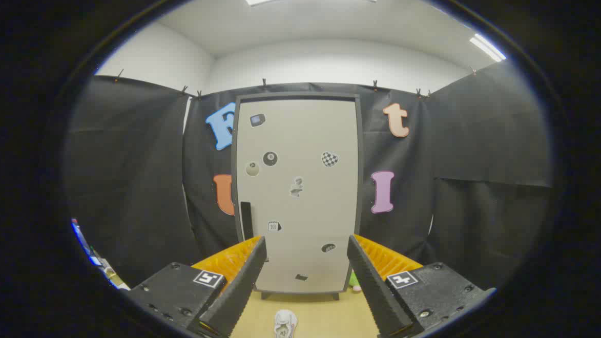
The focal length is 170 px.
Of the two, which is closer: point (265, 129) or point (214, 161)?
point (265, 129)

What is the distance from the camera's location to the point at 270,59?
113.0 centimetres

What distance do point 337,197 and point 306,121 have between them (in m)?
0.266

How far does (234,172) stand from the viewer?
459 mm

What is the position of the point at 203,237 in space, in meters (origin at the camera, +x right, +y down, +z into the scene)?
(-0.715, 0.569, 0.951)

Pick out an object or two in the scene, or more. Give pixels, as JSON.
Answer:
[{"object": "wooden floor", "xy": [331, 320]}]

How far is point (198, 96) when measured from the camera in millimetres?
1046

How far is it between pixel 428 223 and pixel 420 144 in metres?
0.651

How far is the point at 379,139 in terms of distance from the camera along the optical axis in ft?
3.114

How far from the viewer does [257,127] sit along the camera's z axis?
1.492 feet

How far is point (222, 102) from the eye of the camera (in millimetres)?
1045

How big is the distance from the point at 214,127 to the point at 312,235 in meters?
1.036

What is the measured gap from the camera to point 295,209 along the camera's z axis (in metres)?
0.461

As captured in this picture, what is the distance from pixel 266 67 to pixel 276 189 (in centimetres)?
126.8

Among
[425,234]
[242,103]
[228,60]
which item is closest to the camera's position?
[242,103]

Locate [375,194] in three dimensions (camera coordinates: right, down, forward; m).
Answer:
(0.473, 0.181, 0.951)

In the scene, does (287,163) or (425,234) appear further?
(425,234)

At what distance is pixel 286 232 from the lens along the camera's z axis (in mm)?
463
